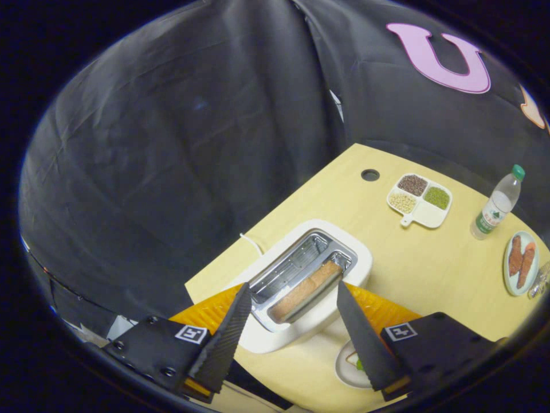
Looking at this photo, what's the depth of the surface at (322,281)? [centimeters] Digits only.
18.2
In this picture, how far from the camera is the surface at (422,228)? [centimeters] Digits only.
32.8
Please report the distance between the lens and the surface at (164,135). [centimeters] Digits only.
47.0
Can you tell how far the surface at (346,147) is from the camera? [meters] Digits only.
0.706
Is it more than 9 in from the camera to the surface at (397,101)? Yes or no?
Yes.
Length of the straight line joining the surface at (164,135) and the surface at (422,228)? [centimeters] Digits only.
75.9
